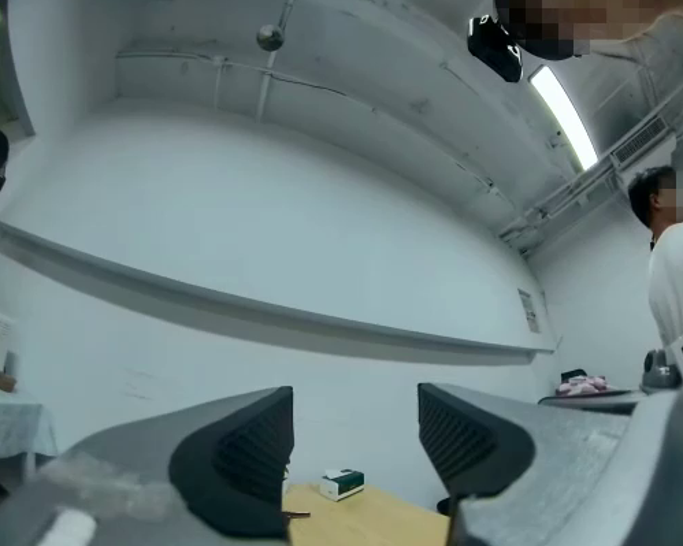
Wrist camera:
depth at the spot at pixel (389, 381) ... 106.9 cm.
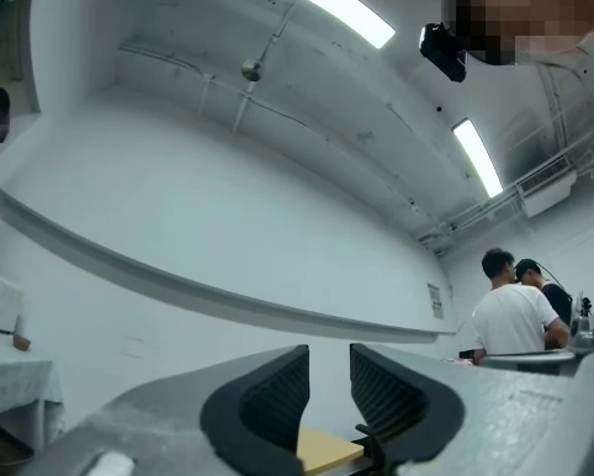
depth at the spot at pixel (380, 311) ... 161.9 cm.
